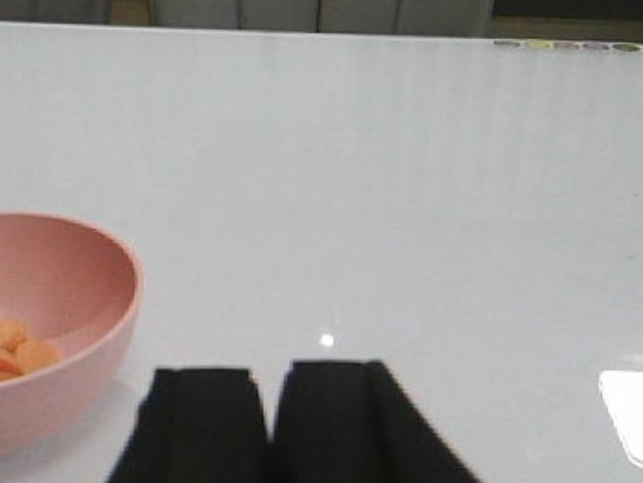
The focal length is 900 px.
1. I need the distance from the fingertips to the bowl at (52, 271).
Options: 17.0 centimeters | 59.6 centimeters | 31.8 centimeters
31.8 centimeters
